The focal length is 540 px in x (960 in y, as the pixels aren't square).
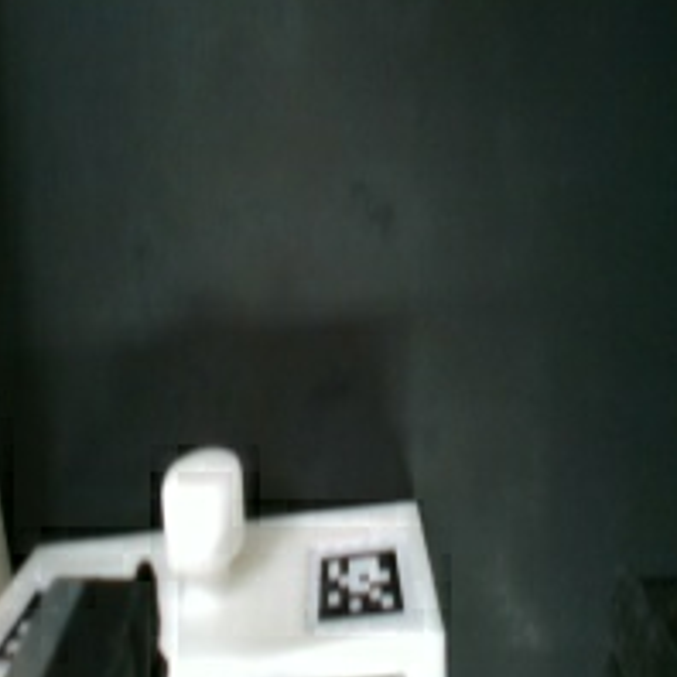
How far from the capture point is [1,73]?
14.4cm

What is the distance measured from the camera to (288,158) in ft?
0.482

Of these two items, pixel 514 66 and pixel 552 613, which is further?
pixel 552 613

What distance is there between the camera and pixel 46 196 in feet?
0.485

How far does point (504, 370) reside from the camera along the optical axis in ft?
0.510

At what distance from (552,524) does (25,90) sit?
163mm

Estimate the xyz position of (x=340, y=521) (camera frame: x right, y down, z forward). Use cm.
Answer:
(0.1, 3.0, 15.6)

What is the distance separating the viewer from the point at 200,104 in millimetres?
145

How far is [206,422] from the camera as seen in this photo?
0.156 meters

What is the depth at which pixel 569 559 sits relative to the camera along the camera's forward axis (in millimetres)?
163

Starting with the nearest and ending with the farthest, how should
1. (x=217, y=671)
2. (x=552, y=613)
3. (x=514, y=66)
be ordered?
(x=217, y=671), (x=514, y=66), (x=552, y=613)

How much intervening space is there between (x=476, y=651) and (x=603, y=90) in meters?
0.099

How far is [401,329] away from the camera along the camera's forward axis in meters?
0.153

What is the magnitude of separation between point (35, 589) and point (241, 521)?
2.44 inches

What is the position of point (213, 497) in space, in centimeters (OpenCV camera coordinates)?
(-2.9, 2.1, 12.8)

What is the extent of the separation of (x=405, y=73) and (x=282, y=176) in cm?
3.7

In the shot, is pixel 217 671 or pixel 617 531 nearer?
pixel 217 671

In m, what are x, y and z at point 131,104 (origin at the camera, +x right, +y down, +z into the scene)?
(-0.055, -0.035, 0.145)

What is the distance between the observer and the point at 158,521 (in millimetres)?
160

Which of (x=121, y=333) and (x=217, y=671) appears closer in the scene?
(x=217, y=671)

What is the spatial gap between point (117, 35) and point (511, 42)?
10.4 cm

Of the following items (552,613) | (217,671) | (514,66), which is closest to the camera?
(217,671)

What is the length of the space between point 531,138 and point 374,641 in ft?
0.283
